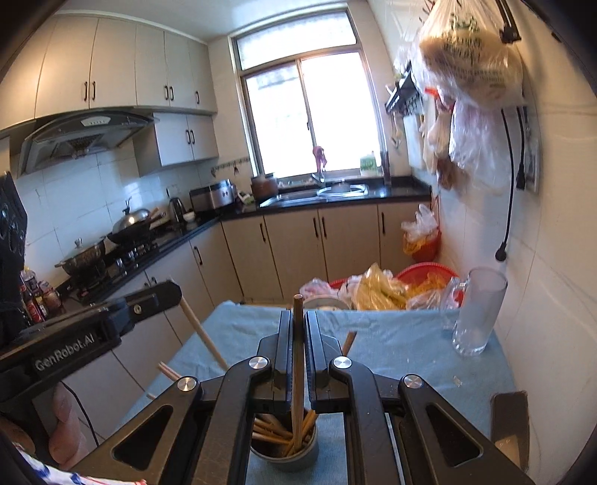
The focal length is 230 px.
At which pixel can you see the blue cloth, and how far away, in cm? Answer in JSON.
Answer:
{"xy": [392, 343], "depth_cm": 39.9}

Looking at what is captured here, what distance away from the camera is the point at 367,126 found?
1.594 meters

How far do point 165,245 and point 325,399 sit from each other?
1.353 m

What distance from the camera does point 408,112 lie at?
113.2cm

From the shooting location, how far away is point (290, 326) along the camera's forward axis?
0.345 feet

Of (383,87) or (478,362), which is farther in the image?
(383,87)

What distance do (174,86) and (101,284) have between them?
146.3cm

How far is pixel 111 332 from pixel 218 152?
2.224 meters

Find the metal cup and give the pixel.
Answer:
[286, 446]

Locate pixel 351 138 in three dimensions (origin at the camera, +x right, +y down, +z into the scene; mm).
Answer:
(473, -992, 1682)

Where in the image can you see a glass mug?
[478,313]

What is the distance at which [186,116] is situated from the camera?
1465 millimetres

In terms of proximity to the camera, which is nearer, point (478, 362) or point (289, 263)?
point (478, 362)

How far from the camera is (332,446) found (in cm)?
24.1

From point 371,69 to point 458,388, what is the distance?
2027 mm

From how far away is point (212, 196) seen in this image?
4.986 feet

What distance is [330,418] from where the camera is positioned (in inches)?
11.25

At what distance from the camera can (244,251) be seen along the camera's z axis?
65.73 inches

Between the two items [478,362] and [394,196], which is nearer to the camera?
[478,362]

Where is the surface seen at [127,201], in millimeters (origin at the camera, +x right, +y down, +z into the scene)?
(-1026, -346, 1107)
